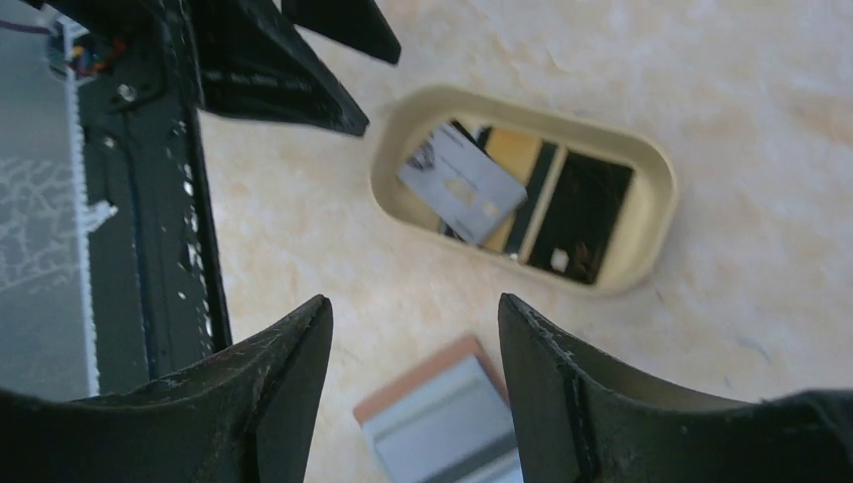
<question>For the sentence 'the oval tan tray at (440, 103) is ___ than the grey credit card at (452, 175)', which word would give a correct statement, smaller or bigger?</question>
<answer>Bigger.</answer>
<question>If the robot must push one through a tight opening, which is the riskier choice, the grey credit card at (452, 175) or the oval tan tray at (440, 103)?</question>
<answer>The oval tan tray.</answer>
